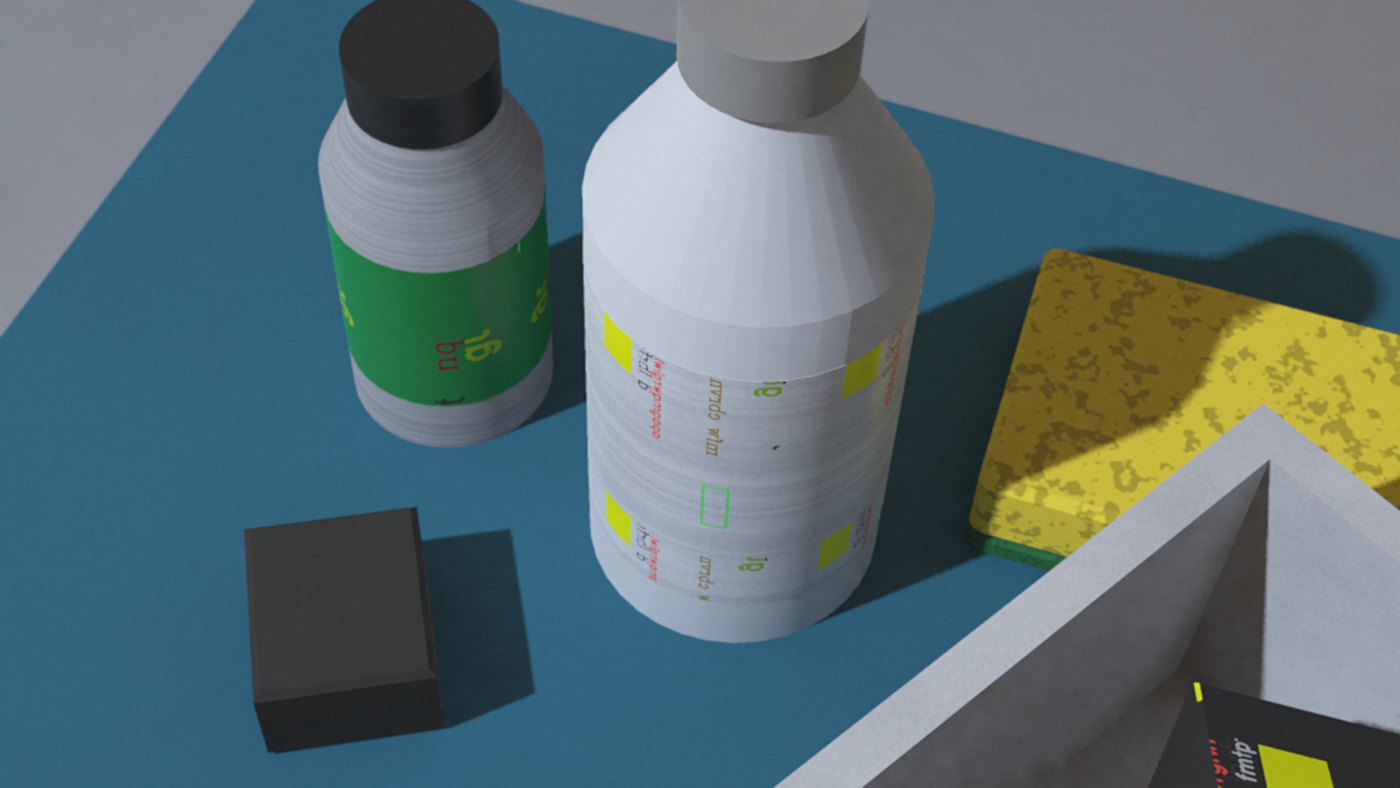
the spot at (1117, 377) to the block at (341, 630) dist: 0.170m.
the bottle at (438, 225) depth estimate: 0.383m.
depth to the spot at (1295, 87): 1.828m.
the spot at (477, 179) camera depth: 0.382m.
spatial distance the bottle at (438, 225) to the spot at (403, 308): 0.025m.
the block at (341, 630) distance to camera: 0.382m.
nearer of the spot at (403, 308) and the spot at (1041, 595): The spot at (1041, 595).
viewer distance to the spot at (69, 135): 1.742m.
